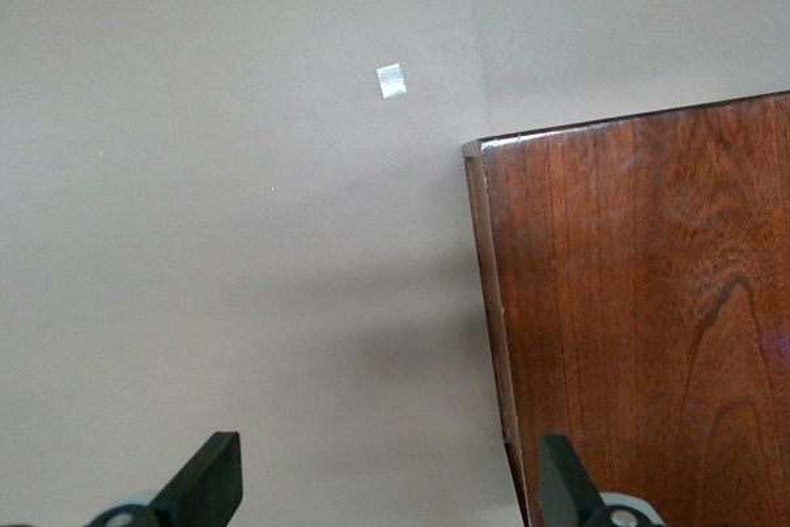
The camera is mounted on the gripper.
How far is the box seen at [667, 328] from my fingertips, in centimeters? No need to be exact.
25
